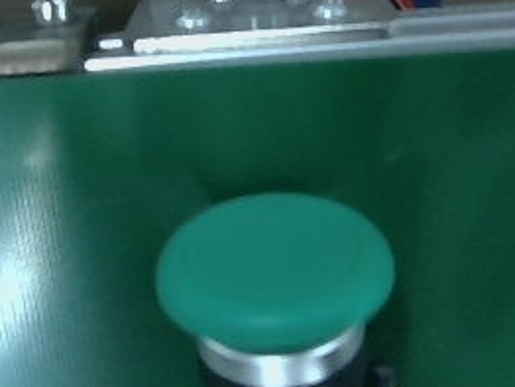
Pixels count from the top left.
Am I right that the green button at x=268, y=274 is wider than 3.5 inches?
No
Please tell me the depth of the green button at x=268, y=274 as seen from the camera. Use inches. A rough figure will do.
6
